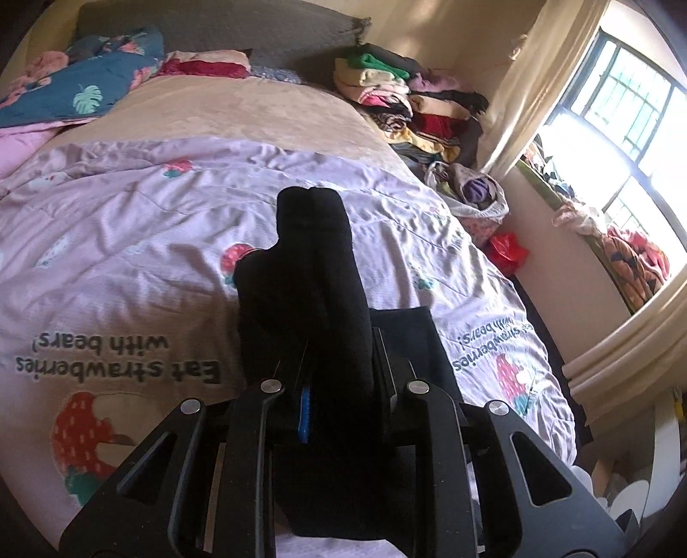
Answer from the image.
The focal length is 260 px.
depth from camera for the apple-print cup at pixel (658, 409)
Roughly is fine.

I don't see an apple-print cup.

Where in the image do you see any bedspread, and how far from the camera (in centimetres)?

(128, 240), 26 centimetres

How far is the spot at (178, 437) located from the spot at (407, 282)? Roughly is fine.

approx 38 centimetres

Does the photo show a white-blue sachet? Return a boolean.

false

